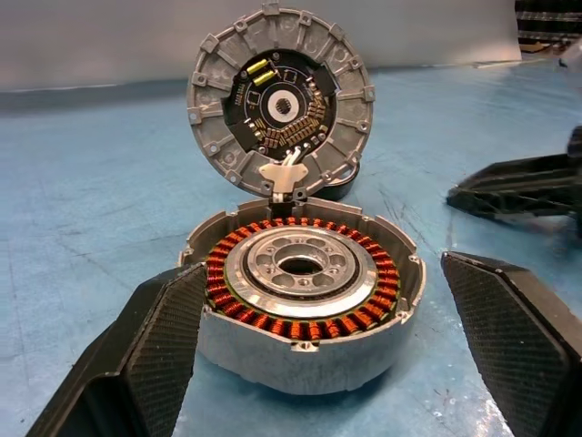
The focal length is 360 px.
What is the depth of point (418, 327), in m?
0.15
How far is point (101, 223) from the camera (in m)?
0.20
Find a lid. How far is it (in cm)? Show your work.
Location: (282, 95)
Edges: (235, 22), (325, 184)
Apparent size = √((325 - 235)² + (184 - 22)²) = 185 px
Physical size ≈ 8.4 cm
Depth = focal length × physical size / apparent size = 360 × 8.4 / 185 = 16.3 cm
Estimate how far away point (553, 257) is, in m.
0.20
